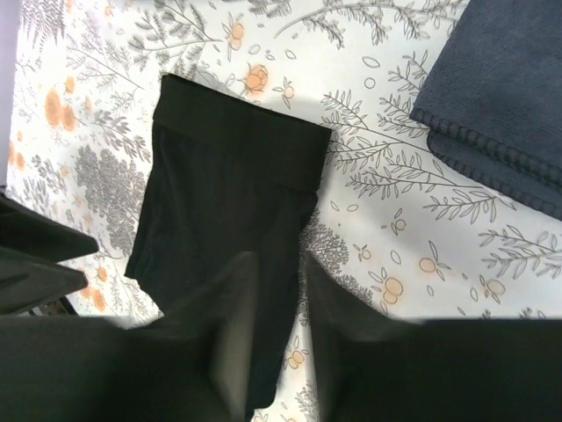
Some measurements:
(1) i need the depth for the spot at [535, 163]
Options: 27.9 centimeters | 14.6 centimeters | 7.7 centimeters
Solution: 14.6 centimeters
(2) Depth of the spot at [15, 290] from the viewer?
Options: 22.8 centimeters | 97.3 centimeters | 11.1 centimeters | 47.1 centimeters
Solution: 22.8 centimeters
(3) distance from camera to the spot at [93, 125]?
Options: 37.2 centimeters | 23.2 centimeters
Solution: 37.2 centimeters
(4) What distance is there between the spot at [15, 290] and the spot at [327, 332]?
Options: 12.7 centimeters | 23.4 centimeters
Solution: 23.4 centimeters
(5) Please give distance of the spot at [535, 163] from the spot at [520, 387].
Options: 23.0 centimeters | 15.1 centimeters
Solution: 15.1 centimeters
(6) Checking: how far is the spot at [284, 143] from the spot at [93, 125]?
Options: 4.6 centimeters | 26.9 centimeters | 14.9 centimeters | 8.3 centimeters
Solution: 26.9 centimeters
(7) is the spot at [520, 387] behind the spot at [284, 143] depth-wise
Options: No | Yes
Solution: No
